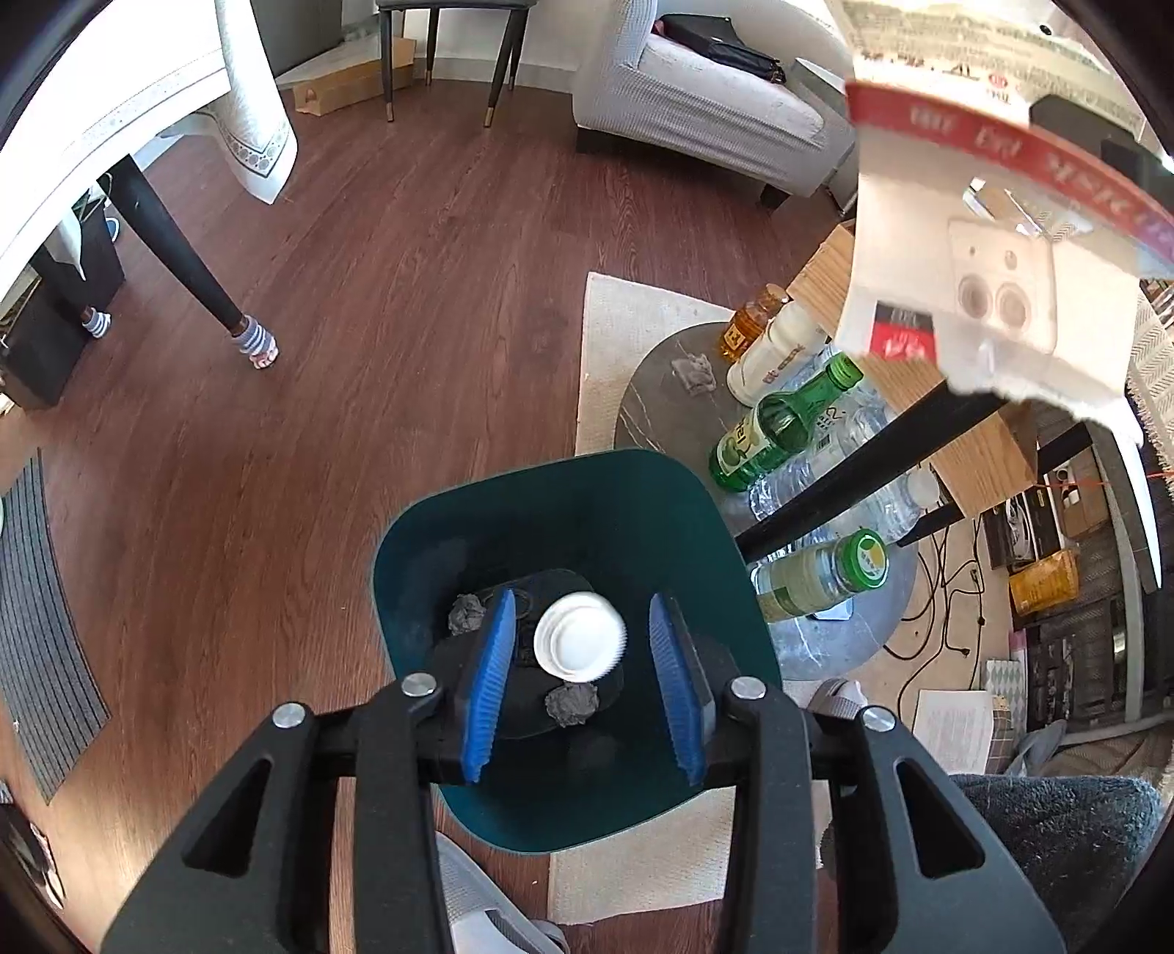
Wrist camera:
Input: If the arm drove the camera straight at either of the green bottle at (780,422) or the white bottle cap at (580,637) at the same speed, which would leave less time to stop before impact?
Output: the white bottle cap
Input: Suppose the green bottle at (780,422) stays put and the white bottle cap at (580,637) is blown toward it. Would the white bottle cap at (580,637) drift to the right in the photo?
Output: yes
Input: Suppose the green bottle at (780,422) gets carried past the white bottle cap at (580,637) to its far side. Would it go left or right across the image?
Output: left
